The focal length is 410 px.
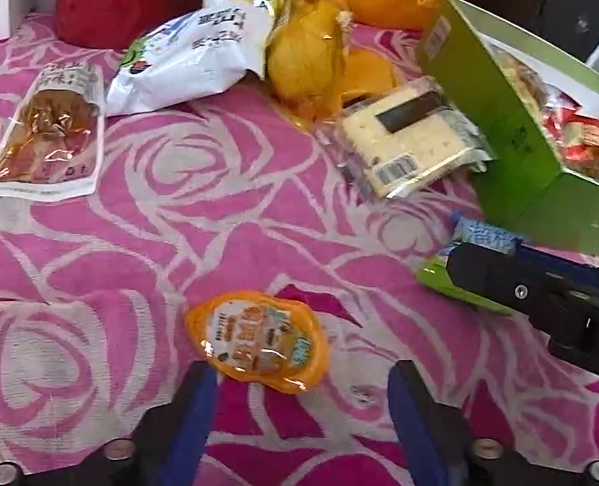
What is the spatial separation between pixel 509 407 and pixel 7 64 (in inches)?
13.81

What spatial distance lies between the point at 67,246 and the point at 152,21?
0.188 m

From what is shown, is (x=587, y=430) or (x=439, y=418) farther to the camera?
(x=587, y=430)

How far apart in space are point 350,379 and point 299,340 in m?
0.028

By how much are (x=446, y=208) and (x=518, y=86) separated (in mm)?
102

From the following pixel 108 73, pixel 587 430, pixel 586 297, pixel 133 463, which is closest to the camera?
pixel 133 463

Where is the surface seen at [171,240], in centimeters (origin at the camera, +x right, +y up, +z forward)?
(-5.2, 0.1, 16.4)

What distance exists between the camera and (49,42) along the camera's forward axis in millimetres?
237

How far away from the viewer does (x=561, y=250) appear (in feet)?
0.820

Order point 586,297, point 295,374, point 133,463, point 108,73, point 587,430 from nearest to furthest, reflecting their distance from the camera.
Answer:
1. point 133,463
2. point 586,297
3. point 295,374
4. point 587,430
5. point 108,73

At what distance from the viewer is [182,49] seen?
18.7cm

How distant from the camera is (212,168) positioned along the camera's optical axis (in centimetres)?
19.5

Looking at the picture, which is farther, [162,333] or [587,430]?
[587,430]

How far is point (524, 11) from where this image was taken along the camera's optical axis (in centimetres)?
31.7

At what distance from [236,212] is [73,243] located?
0.073 metres

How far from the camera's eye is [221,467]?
0.118 meters

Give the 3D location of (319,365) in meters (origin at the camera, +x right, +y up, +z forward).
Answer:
(0.007, -0.043, 0.141)

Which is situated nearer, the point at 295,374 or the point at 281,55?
the point at 295,374

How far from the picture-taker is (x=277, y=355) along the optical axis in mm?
136

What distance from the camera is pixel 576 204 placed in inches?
7.96

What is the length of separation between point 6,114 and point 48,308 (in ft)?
0.422

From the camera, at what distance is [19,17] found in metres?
0.248

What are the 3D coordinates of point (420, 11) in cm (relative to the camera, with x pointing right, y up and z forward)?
(12.3, 23.8, 36.4)
